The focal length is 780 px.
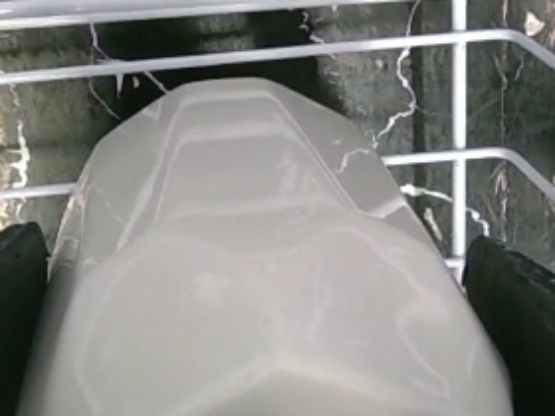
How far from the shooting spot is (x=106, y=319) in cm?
10.2

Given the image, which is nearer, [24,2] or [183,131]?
[183,131]

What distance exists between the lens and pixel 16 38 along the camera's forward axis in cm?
20.1

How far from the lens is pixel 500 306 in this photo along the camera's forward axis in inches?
5.28

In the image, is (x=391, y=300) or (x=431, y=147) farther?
(x=431, y=147)

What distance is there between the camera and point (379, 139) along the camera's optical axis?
0.728 ft

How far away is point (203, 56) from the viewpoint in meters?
0.21

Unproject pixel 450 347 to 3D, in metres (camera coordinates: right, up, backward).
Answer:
(0.022, -0.018, -0.099)

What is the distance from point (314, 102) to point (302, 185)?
8.7cm

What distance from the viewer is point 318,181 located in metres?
0.12

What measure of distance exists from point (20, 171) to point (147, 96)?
40 mm

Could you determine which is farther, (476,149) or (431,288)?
(476,149)

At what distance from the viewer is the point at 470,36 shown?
0.21m

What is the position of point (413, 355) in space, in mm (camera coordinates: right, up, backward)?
(16, -18, -95)

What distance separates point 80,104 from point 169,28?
0.03 metres

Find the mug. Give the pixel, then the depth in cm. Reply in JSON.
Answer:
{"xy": [266, 405], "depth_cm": 8.7}

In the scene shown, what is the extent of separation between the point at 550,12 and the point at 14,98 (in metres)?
0.15

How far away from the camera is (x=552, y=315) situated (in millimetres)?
111
